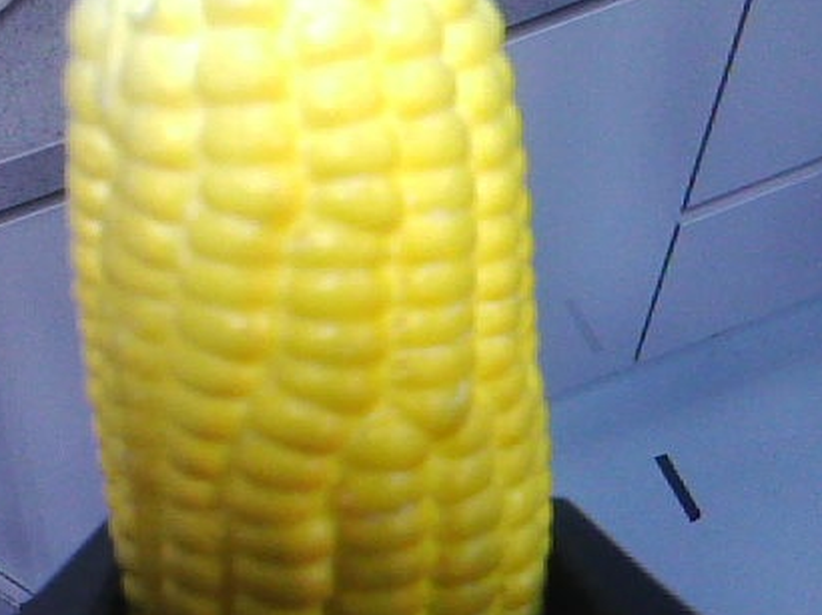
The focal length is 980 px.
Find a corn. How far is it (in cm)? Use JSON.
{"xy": [299, 199], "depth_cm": 8.1}
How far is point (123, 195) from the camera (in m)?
0.085
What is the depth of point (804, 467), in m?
1.336
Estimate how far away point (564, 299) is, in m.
1.050
